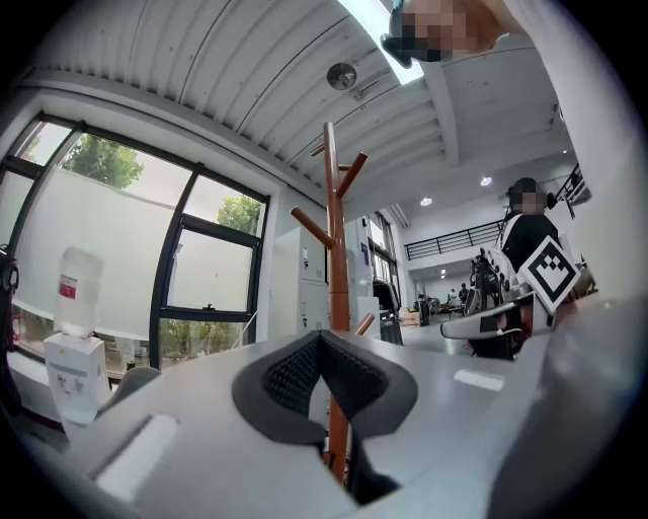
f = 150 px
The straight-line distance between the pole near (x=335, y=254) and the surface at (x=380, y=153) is 2.07 metres.
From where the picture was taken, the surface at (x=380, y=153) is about 1.67 metres away.
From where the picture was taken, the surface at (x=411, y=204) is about 6.71 metres away.
